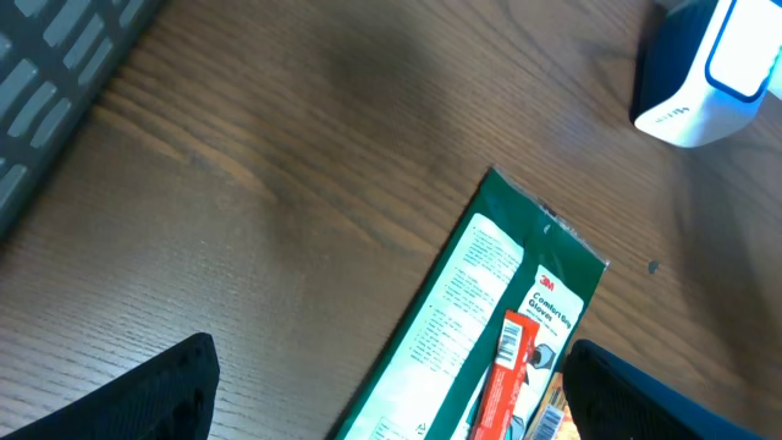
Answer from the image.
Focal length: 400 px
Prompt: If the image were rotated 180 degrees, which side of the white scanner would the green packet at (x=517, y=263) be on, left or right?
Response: right

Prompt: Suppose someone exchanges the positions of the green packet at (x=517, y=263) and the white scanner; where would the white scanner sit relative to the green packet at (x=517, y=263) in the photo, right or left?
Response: left

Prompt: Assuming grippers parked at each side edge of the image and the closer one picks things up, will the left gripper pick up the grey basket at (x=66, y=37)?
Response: yes

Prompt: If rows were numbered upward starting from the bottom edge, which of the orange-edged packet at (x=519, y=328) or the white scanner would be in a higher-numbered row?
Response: the white scanner

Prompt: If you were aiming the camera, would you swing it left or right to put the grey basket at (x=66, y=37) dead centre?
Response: left

